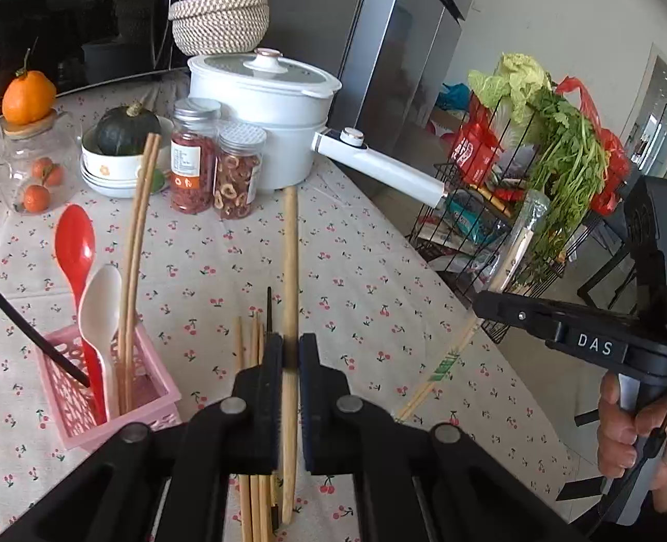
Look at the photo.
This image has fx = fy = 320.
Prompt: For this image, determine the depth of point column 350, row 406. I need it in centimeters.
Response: 8 cm.

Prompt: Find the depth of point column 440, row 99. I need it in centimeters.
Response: 228 cm.

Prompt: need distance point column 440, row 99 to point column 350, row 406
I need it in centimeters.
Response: 279 cm.

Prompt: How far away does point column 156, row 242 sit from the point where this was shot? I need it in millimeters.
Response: 336 mm.

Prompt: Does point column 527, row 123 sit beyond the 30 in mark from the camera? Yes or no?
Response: No.

